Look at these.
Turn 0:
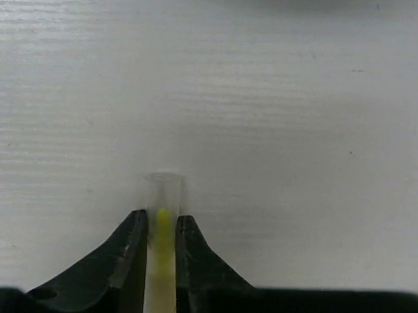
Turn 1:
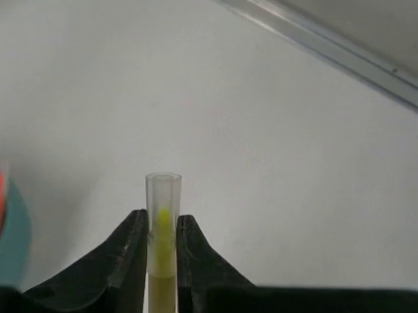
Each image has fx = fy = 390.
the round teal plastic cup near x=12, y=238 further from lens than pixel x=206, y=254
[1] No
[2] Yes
2
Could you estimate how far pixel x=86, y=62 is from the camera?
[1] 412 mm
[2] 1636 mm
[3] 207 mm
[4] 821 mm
1
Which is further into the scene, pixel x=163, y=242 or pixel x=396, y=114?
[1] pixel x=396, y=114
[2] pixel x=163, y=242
1
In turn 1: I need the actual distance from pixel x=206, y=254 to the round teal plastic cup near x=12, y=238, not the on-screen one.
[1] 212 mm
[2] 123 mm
1
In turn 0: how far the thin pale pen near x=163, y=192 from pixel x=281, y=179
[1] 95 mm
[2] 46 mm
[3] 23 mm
2
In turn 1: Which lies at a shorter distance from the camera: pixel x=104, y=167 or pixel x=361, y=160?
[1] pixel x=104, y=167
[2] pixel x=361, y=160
1
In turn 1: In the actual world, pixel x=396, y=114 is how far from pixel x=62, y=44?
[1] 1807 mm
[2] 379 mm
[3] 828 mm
2
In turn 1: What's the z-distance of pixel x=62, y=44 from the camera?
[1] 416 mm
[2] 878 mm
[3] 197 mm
1
